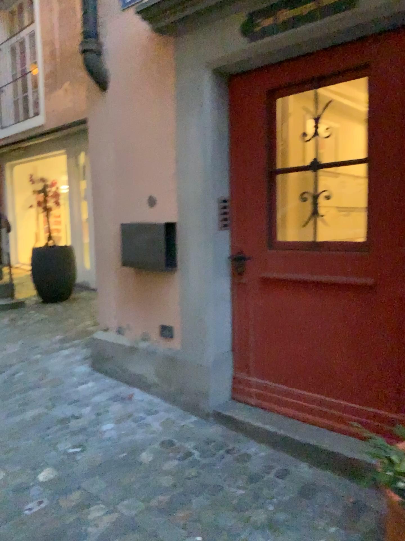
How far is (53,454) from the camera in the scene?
220 centimetres

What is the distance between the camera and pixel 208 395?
260 cm

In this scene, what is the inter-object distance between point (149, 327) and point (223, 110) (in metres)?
1.42

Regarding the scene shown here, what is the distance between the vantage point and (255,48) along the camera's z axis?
2.24m

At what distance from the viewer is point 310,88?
228 centimetres

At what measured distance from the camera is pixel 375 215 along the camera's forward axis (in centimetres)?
206

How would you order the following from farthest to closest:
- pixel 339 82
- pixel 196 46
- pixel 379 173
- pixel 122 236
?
1. pixel 122 236
2. pixel 196 46
3. pixel 339 82
4. pixel 379 173

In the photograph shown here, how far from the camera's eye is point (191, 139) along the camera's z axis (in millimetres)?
2537

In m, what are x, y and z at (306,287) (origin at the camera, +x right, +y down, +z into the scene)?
(0.55, 0.12, 2.36)

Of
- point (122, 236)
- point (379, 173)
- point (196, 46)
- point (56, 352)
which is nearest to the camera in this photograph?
point (379, 173)

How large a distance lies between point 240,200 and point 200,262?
424mm

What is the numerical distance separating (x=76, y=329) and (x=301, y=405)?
2445mm

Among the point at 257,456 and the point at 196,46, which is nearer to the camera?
the point at 257,456

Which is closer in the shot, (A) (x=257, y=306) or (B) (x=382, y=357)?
(B) (x=382, y=357)

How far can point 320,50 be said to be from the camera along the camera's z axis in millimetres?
2219

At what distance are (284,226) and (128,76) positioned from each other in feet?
5.57

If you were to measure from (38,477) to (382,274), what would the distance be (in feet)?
5.95

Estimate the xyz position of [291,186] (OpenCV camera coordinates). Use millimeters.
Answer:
(747, -655, 3756)

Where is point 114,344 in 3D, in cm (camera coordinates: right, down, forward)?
(-61, 56, 314)

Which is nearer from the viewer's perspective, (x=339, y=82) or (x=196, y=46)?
(x=339, y=82)

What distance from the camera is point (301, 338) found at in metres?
2.40

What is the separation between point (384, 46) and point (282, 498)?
6.60 ft

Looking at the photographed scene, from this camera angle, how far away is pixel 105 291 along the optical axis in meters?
3.19
